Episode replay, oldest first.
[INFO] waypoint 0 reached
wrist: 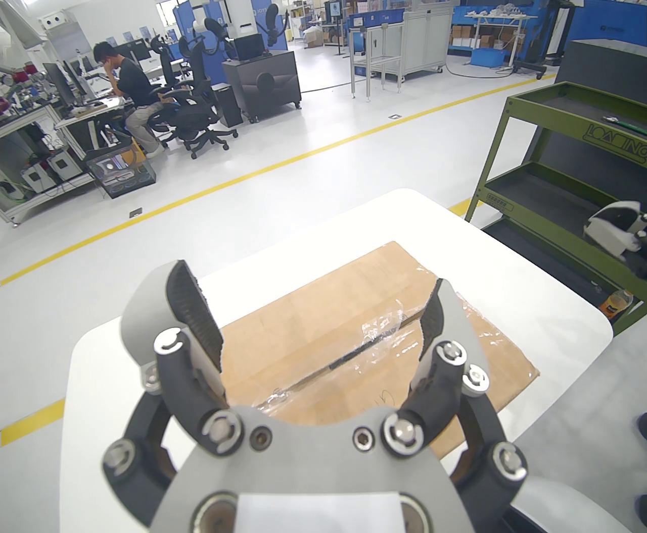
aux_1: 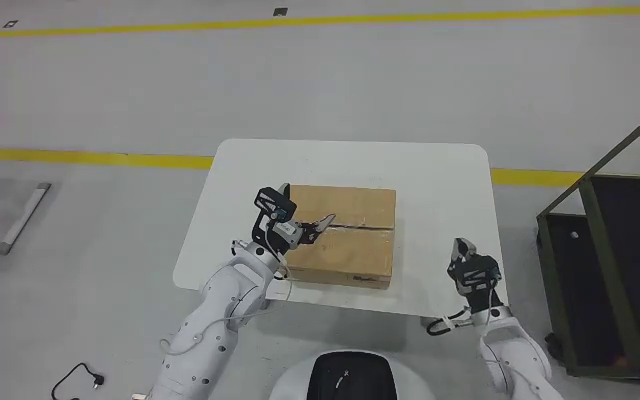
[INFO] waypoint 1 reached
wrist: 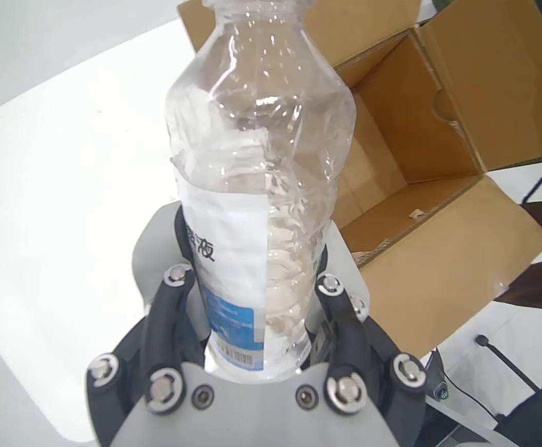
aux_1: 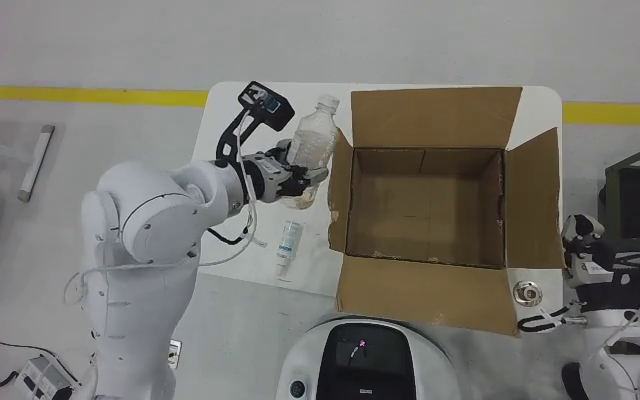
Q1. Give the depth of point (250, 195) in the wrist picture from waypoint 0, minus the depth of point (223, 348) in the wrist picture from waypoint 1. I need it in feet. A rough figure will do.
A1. 6 feet

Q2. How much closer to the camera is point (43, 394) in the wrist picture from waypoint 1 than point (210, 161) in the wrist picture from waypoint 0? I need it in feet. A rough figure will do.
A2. 7 feet

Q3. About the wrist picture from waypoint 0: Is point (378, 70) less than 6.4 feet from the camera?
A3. No

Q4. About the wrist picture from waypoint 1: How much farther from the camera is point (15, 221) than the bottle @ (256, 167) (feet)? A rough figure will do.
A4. 1 foot

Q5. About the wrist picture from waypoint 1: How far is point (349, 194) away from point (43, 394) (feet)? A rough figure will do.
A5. 2 feet

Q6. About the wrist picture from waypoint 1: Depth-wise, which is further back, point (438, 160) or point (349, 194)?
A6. Point (349, 194)

